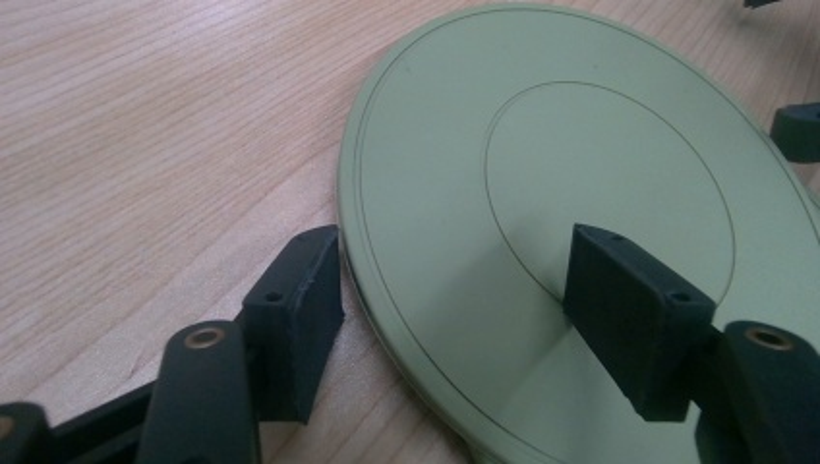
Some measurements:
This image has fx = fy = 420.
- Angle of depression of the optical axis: 63°
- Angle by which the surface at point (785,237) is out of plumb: 87°
